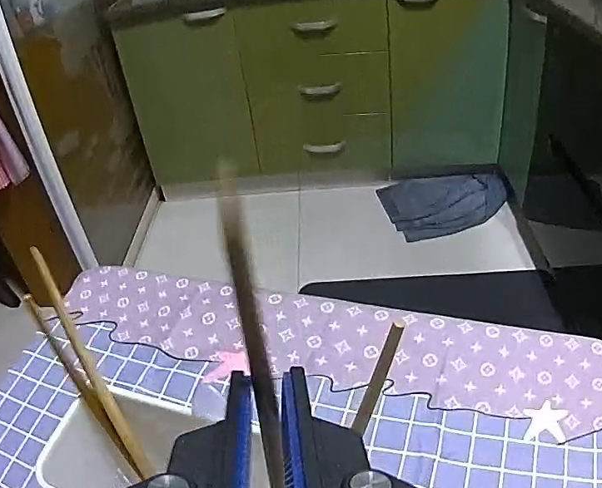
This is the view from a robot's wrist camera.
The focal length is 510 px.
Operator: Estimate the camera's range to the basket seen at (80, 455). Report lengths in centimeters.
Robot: 22.9 cm
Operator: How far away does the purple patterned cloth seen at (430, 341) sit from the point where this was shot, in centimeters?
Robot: 43.9 cm
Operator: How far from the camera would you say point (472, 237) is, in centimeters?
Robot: 165.7 cm
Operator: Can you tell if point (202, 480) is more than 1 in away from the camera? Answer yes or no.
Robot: yes
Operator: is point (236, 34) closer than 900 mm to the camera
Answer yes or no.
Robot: no
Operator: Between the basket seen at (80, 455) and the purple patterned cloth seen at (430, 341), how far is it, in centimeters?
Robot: 31.0 cm
